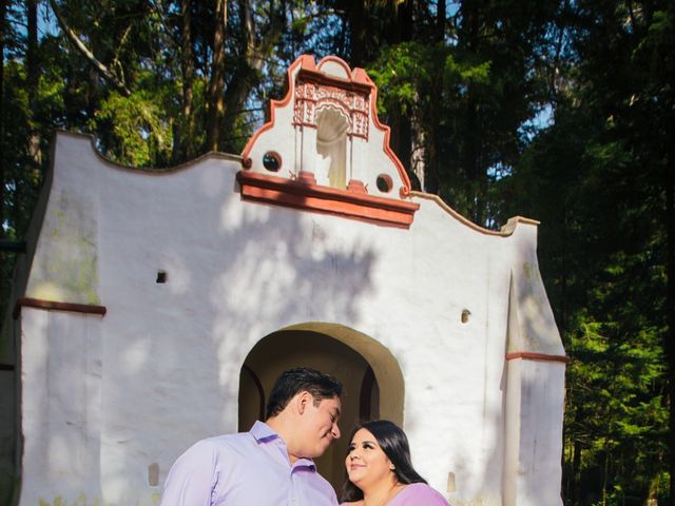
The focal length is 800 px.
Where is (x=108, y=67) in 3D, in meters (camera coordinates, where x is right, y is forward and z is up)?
(-4.98, 17.27, 4.02)

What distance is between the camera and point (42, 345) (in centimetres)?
692

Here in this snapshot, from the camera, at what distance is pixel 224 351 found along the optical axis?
25.8 ft

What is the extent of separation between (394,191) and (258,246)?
1.75 meters

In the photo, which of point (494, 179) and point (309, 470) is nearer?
point (309, 470)

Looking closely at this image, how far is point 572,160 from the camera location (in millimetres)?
16141

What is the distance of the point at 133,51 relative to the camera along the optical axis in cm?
1666

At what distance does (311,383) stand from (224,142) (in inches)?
580

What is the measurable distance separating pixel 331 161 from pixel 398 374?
8.28ft

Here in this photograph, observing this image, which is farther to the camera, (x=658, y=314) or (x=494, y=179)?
(x=494, y=179)

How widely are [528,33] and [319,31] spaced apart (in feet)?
15.8

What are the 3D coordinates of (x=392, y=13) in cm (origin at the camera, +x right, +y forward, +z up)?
(112, 1608, 485)

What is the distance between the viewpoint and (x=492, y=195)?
643 inches

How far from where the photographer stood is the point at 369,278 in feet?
28.6

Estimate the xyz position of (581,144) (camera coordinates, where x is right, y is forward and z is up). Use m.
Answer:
(4.95, 16.11, 2.19)

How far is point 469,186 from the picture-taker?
54.9 ft

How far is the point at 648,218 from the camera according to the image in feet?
50.5

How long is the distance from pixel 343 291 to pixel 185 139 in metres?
7.55

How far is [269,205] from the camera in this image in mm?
8273

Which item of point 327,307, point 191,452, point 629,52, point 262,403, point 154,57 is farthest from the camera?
point 154,57

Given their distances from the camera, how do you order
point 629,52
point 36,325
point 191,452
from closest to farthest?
1. point 191,452
2. point 36,325
3. point 629,52

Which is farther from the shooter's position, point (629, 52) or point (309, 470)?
point (629, 52)

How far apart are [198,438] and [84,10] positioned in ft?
32.3
